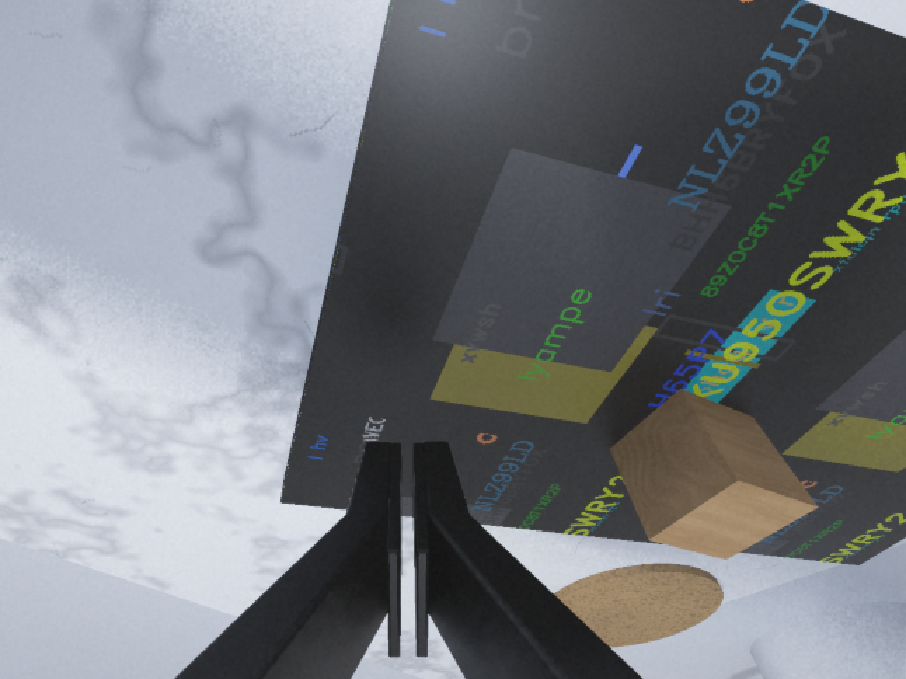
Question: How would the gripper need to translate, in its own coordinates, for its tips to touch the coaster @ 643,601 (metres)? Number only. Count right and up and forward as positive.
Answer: (0.116, -0.131, 0.097)

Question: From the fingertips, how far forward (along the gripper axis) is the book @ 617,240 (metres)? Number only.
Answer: 0.007

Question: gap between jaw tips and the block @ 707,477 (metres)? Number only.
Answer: 0.075

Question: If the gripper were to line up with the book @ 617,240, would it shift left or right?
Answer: right

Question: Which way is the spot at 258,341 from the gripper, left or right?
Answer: left

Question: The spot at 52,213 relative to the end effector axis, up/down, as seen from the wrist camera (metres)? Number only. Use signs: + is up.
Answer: 0.063

